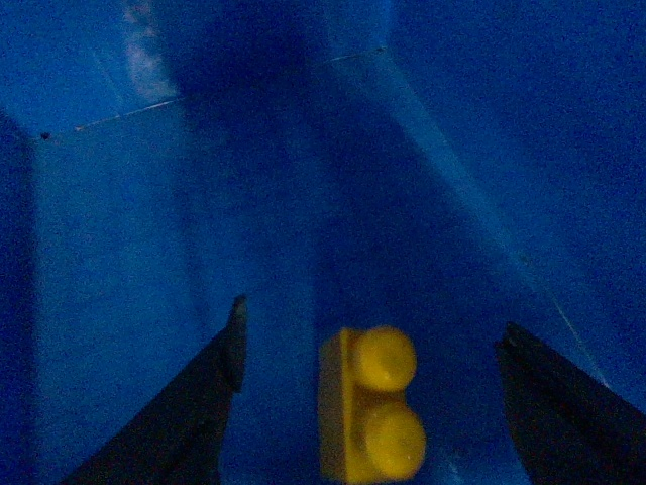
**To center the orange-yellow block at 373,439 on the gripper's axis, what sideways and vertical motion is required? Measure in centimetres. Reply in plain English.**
The sideways and vertical offset from the gripper's axis to the orange-yellow block at 373,439 is 0.7 centimetres to the right and 6.2 centimetres down.

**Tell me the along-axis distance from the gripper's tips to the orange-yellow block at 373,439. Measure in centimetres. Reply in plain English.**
The remaining forward travel before the fingers are even with the orange-yellow block at 373,439 is 1.7 centimetres.

